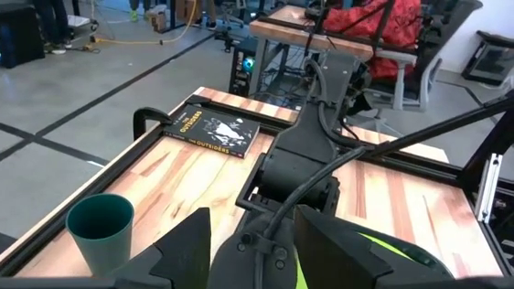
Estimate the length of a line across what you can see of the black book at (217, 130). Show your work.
Real size ≈ 21.0 cm
Endpoints: (175, 119), (253, 141)
Size in the image = √((253 - 175)² + (141 - 119)²) = 81 px
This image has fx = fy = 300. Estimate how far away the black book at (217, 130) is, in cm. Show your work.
Distance from the camera = focal length × real size / size in the image = 300 × 21.0 / 81 = 77.8 cm
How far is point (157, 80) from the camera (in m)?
3.078
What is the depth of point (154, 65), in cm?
338.9
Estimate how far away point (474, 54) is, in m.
4.151
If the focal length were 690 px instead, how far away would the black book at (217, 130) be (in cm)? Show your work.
Distance from the camera = focal length × real size / size in the image = 690 × 21.0 / 81 = 178.9 cm
